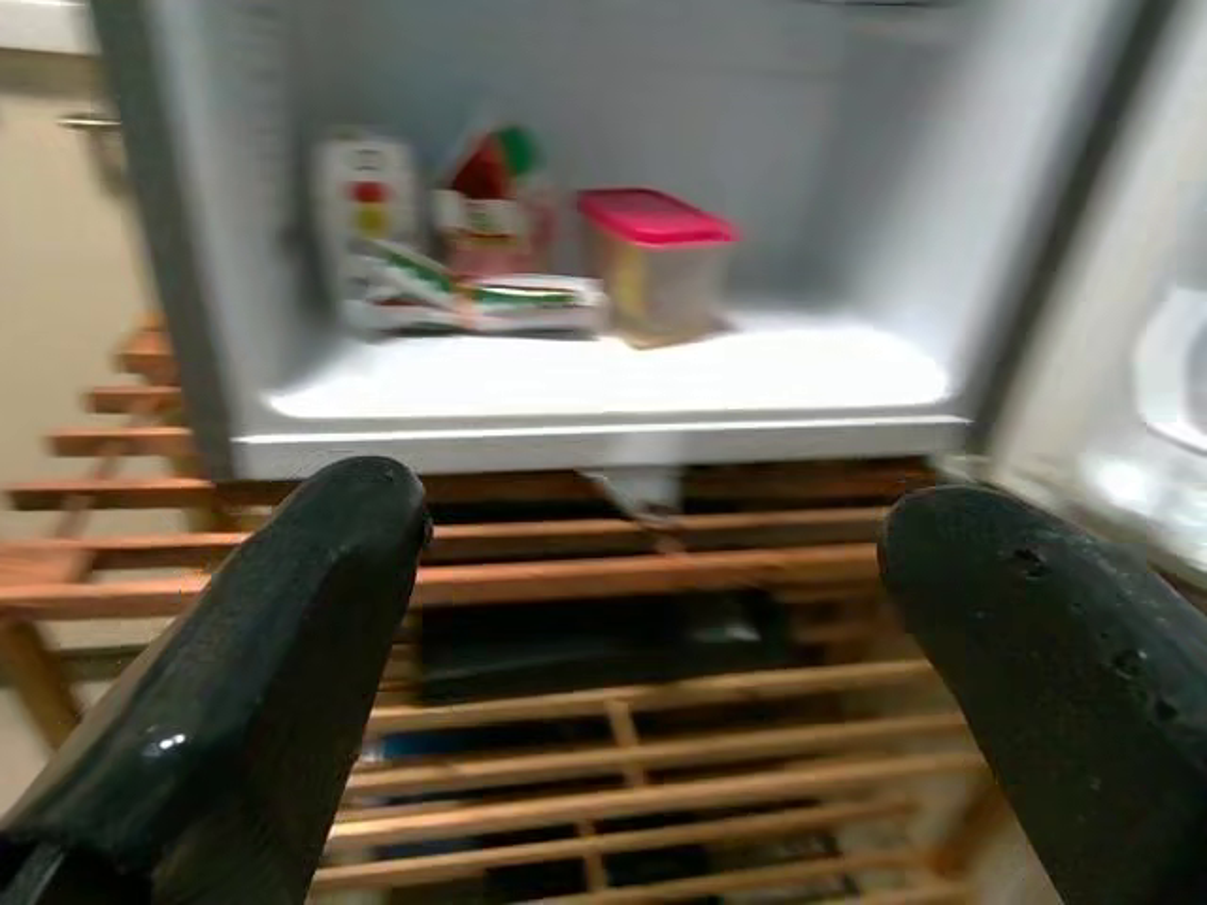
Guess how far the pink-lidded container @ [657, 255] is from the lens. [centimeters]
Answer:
40.4
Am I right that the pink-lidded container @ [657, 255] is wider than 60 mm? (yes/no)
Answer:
Yes.
